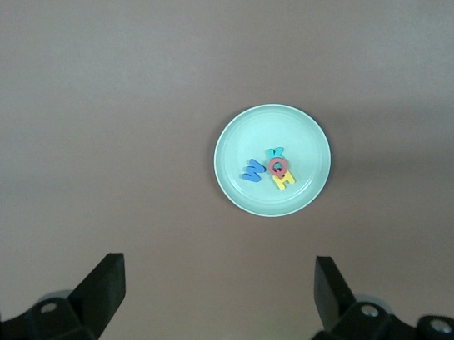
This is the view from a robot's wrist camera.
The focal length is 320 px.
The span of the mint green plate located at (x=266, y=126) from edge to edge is 20.0 centimeters.
